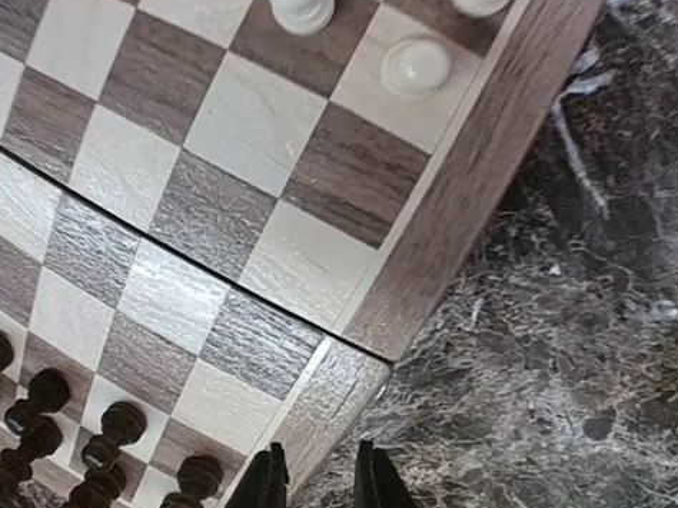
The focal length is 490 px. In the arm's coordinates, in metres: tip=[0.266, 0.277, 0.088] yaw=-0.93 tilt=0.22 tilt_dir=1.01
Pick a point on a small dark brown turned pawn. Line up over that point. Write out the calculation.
Small dark brown turned pawn: at (123, 421)
Going straight down, the gripper lands at: (334, 354)
Error right in the picture ~ -0.072 m
Error up in the picture ~ -0.030 m
Picture right, in the arm's axes = (cos(yaw), sin(yaw)) = (cos(-0.93), sin(-0.93)) = (0.598, -0.802)
Picture up, in the arm's axes = (-sin(yaw), cos(yaw)) = (0.802, 0.598)
Move = error right * picture right + error up * picture up = -0.072 * (0.598, -0.802) + (-0.030) * (0.802, 0.598) = (-0.067, 0.040) m
Target = tip + move = (0.266, 0.277) + (-0.067, 0.040) = (0.199, 0.317) m
Length of the move = sqrt((-0.067)**2 + 0.040**2) = 0.078 m
Already lined up (within 0.02 m)? 0.078 >= 0.02, so no
